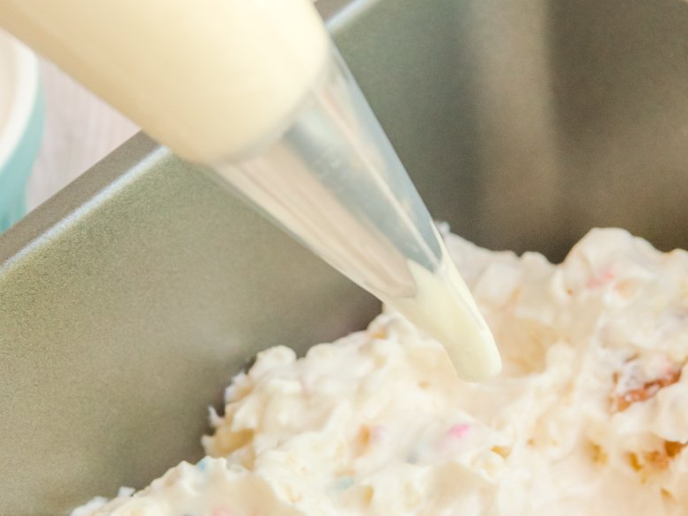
What depth does the camera see the clear plastic piping tip at 363,215 at? 13.2 inches
If I'm looking through this camera, how far away is pixel 648,69? 17.5 inches
Check: pixel 377,10 nearer than 40 inches to camera? Yes
Find the depth of pixel 359,464. 16.8 inches
How far back from the lens is pixel 80,442? 16.8 inches
What distance is there between the clear plastic piping tip at 363,215 and pixel 80,442? 4.3 inches
Give the 3D distance separating pixel 359,464 and pixel 377,10. 3.3 inches
